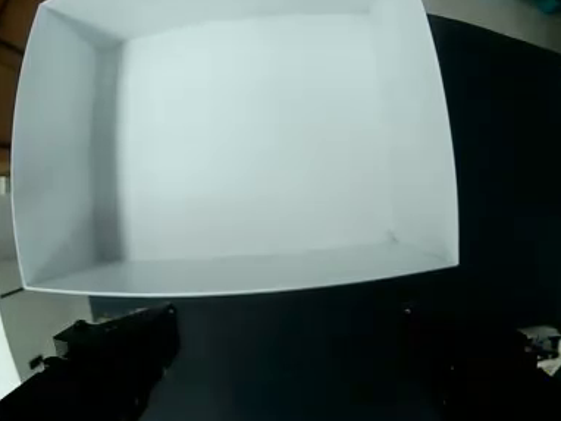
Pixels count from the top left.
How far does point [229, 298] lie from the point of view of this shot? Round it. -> 35 cm
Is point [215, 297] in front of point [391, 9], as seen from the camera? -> No
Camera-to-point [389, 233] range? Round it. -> 35 cm
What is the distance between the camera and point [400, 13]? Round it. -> 24 cm
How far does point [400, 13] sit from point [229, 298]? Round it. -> 36 cm
